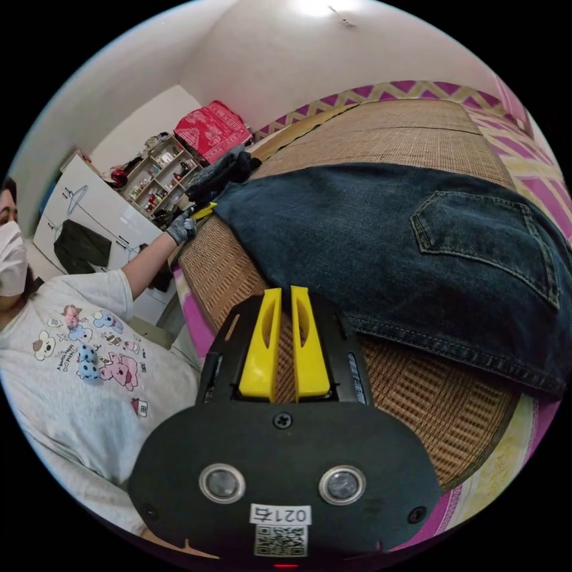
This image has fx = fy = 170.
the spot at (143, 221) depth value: 1.76 metres.
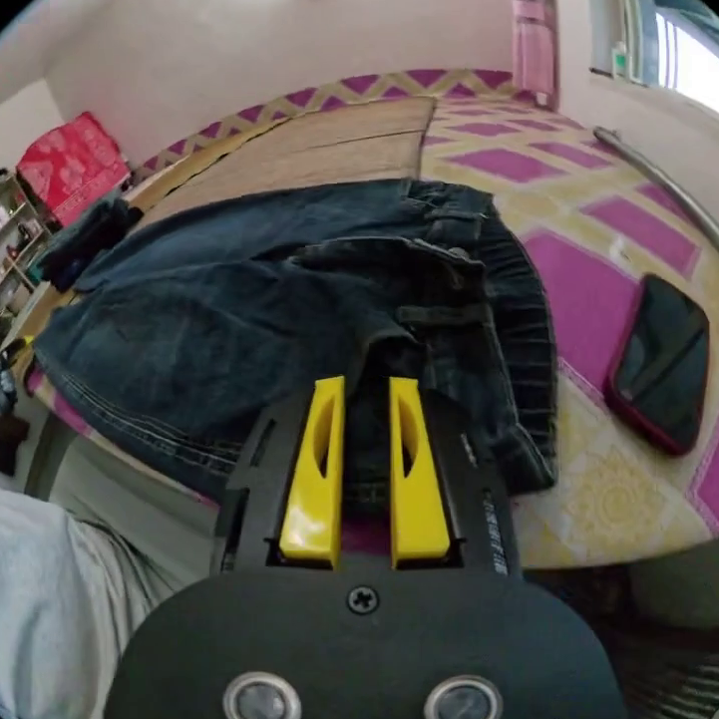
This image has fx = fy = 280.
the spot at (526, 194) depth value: 0.35 metres.
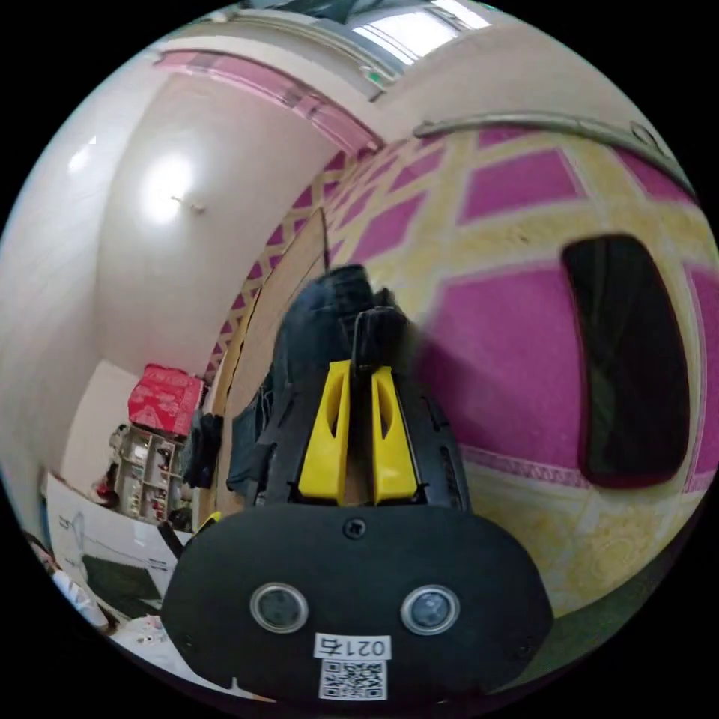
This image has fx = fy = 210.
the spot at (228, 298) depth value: 2.06 metres.
